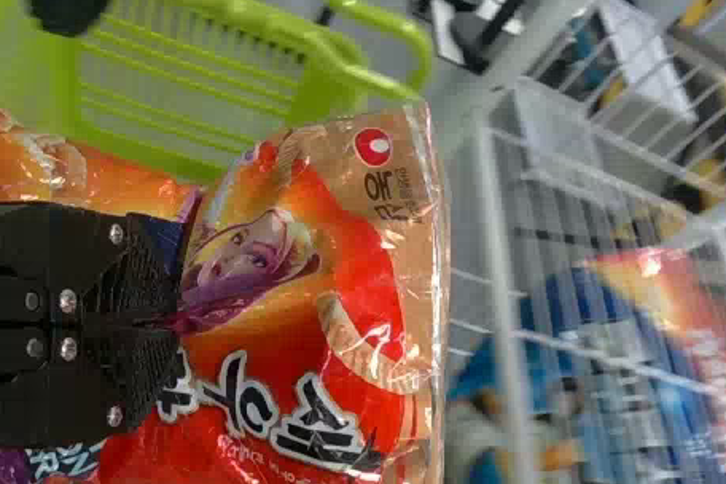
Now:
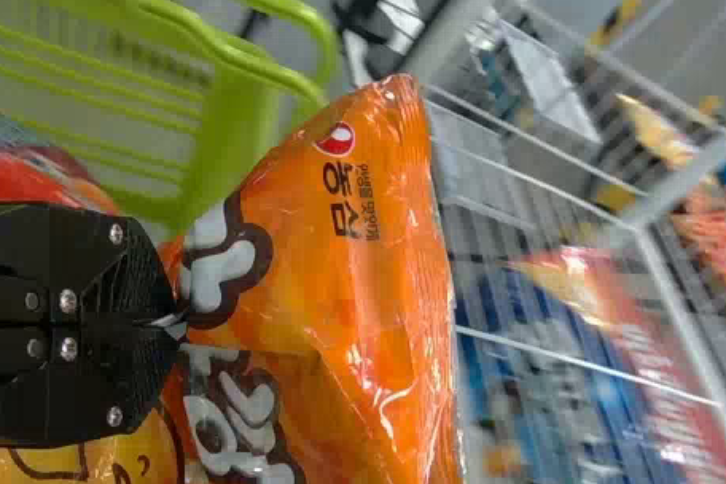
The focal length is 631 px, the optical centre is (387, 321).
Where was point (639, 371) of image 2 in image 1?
[706, 379]
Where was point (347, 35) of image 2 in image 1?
[435, 2]
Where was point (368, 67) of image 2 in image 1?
[454, 35]
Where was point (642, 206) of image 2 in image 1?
out of view
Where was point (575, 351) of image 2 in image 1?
[641, 354]
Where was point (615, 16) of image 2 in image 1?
out of view
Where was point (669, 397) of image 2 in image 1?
out of view
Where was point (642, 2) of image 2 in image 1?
out of view
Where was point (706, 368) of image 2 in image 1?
out of view
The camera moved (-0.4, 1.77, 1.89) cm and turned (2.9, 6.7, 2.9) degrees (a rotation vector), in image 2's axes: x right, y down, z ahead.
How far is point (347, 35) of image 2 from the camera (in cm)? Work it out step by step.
Match in image 1: (435, 2)
Lens distortion: small
Without the rotation = (435, 2) rotated by (-2.9, -6.7, -2.9) degrees = (346, 41)
Shift in y = 41 − 35 = 6 px, too small to triangulate
Estimated depth ≈ 251.7 cm
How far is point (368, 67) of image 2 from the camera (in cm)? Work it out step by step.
Match in image 1: (454, 35)
Lens distortion: small
Without the rotation = (454, 35) rotated by (-2.9, -6.7, -2.9) degrees = (366, 73)
Shift in y = 73 − 67 = 6 px, too small to triangulate
Estimated depth ≈ 247.3 cm
